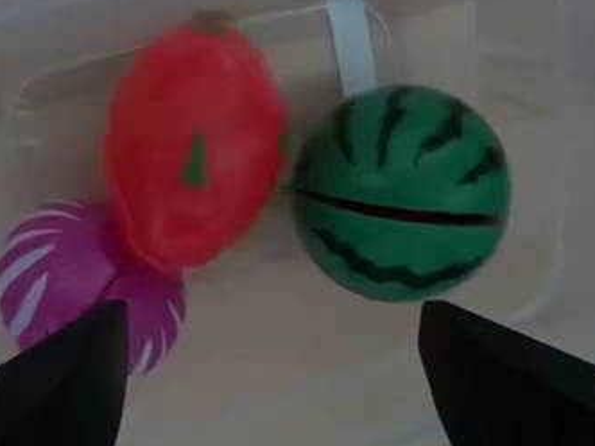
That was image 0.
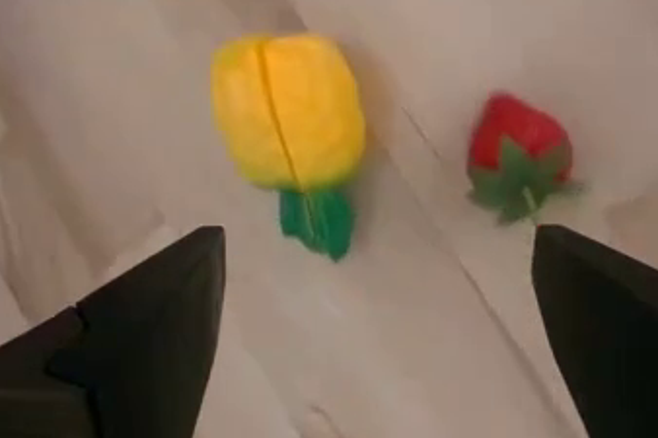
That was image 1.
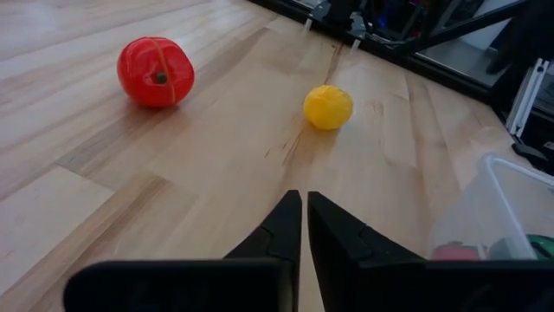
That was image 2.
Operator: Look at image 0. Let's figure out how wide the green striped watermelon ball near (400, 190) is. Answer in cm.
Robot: My estimate is 5.9 cm.
